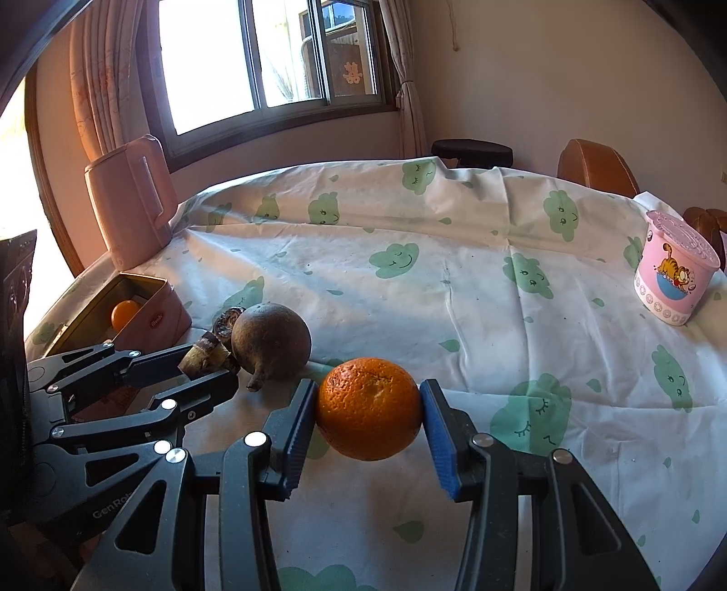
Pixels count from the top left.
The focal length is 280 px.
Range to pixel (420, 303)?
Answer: about 20.8 cm
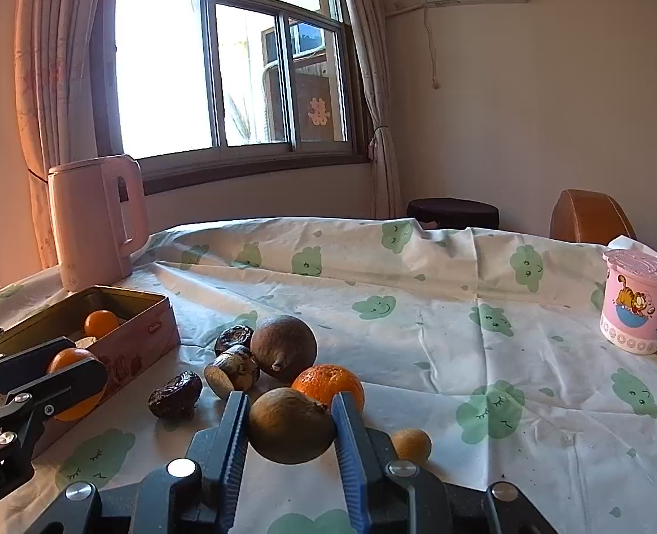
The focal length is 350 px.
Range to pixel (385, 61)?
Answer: about 215.8 cm
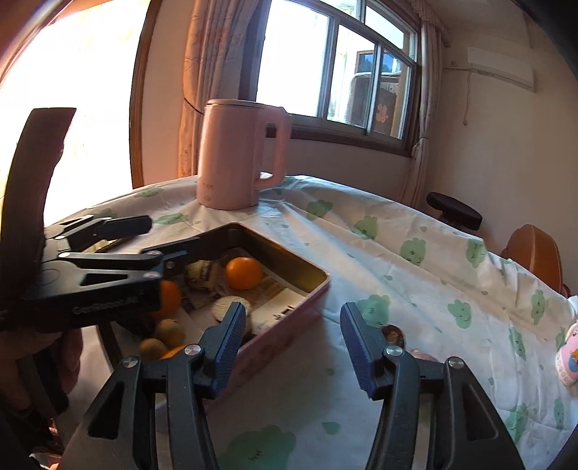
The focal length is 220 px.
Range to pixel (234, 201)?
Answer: about 41.7 cm
